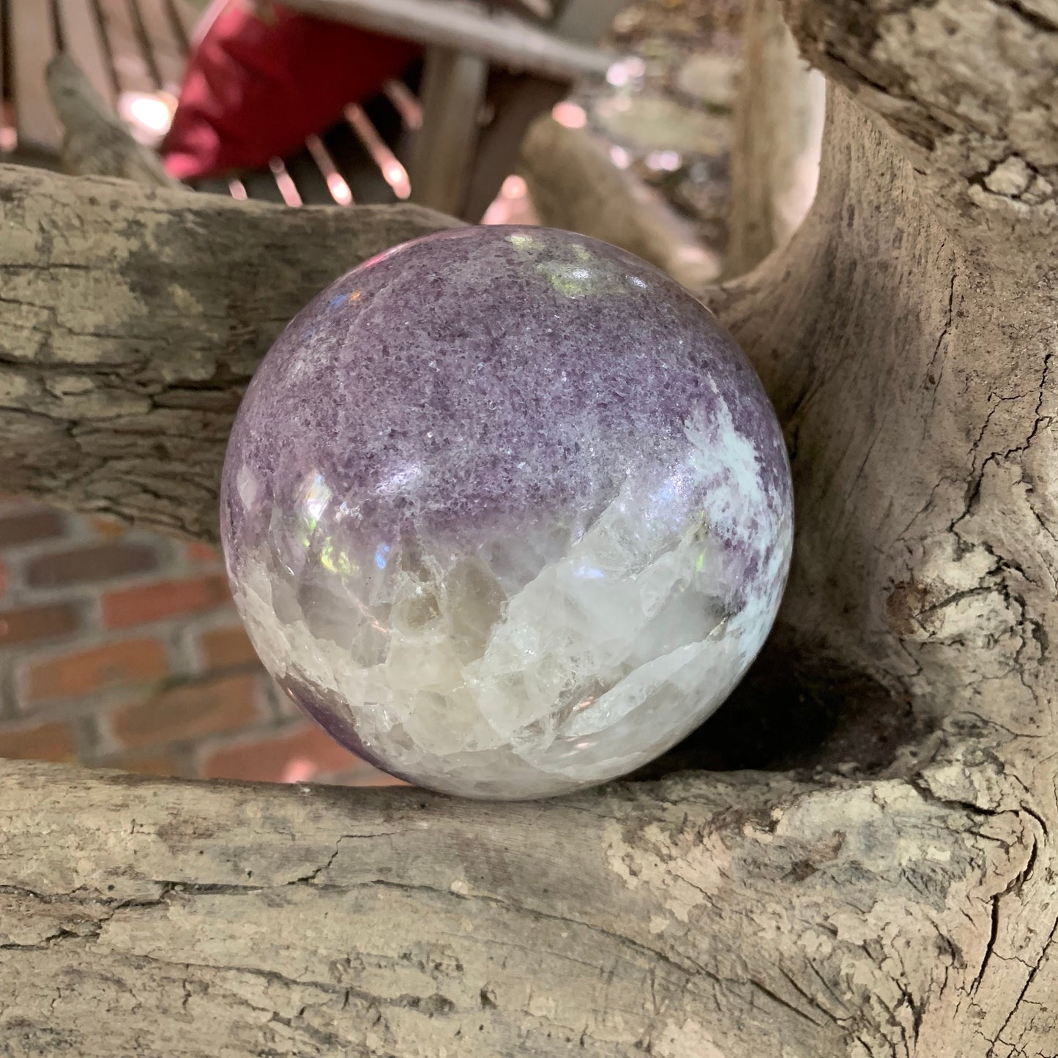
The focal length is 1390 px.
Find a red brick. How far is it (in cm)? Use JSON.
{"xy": [280, 756], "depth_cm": 171.3}
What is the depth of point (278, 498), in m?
0.706
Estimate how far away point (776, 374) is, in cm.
92.9
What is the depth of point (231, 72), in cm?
149.1
